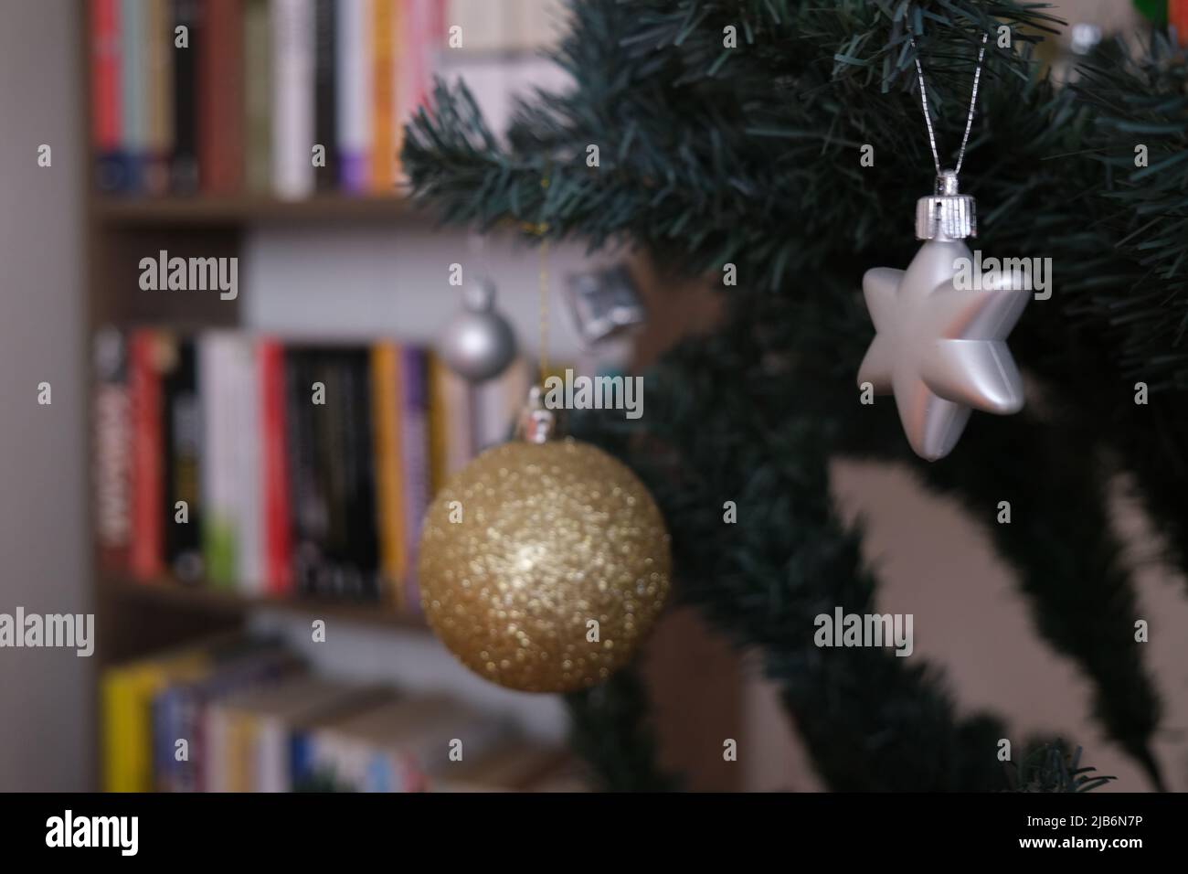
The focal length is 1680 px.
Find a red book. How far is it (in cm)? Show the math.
Location: (274, 469)
Edges: (270, 340), (280, 592)
Apparent span = √((280 − 270)² + (592 − 340)²) = 252 px
Physical span ≈ 19.4 cm
Distance = focal length × physical span / apparent span = 1680 × 19.4 / 252 = 129.3 cm
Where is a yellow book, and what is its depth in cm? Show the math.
Location: (387, 462)
Edges: (383, 343), (397, 602)
Apparent span = √((397 − 383)² + (602 − 343)²) = 259 px
Physical span ≈ 19.3 cm
Distance = focal length × physical span / apparent span = 1680 × 19.3 / 259 = 125.2 cm
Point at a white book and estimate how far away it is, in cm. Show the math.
Location: (248, 465)
Edges: (245, 336), (252, 593)
Apparent span = √((252 − 245)² + (593 − 336)²) = 257 px
Physical span ≈ 20.0 cm
Distance = focal length × physical span / apparent span = 1680 × 20.0 / 257 = 130.7 cm
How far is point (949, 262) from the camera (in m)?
0.681
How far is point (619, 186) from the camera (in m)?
0.761
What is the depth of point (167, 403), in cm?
133.5
